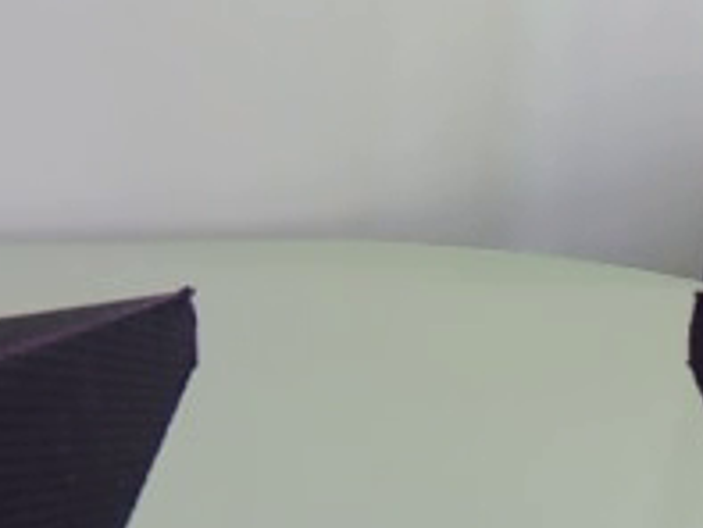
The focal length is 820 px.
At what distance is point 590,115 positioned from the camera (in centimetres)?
86.1

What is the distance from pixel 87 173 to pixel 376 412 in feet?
1.356

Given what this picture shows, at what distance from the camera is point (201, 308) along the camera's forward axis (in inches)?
24.74

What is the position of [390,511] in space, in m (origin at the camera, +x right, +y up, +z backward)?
(0.017, -0.125, -0.396)

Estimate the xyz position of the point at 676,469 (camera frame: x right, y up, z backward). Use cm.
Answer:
(17.5, -12.1, -42.1)

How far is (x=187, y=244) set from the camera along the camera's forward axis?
0.767m

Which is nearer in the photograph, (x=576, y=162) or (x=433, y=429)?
(x=433, y=429)

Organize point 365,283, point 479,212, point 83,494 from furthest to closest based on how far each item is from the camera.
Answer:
point 479,212 → point 365,283 → point 83,494

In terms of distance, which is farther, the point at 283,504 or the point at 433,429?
the point at 433,429

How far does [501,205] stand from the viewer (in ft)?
2.860

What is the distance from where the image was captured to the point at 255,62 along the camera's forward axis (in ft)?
2.483

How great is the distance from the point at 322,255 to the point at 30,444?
2.236ft

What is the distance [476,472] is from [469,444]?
0.096ft

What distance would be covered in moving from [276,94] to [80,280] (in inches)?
10.32

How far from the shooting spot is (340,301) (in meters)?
0.656

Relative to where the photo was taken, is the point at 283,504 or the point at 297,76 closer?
the point at 283,504

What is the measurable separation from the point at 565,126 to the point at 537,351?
1.209ft

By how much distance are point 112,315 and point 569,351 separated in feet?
1.701

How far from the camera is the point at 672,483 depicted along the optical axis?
0.408 m

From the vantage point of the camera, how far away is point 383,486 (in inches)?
16.48

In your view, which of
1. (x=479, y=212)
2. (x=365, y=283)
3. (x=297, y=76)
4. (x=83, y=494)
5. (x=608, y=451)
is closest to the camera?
(x=83, y=494)

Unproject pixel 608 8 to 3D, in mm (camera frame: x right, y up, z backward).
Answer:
(279, 274, -822)

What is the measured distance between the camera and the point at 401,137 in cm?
81.9
